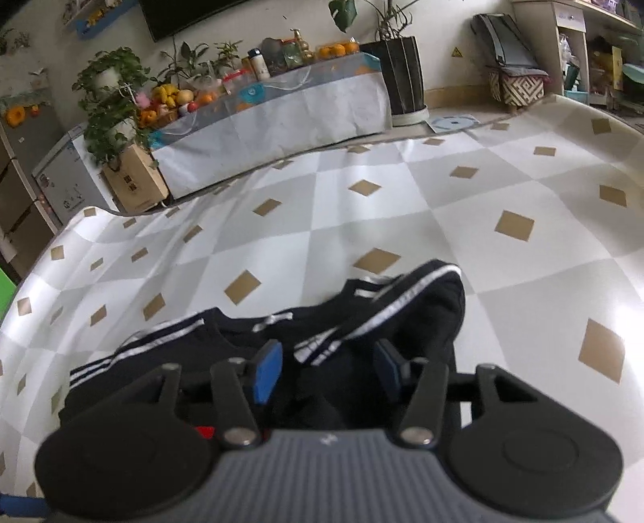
The point at (377, 122) and the point at (376, 246): which is further from the camera? the point at (377, 122)
Range to the point at (219, 151)? 1.35 meters
Estimate the distance that separates the point at (219, 151) and the point at (207, 486). 1.56 meters
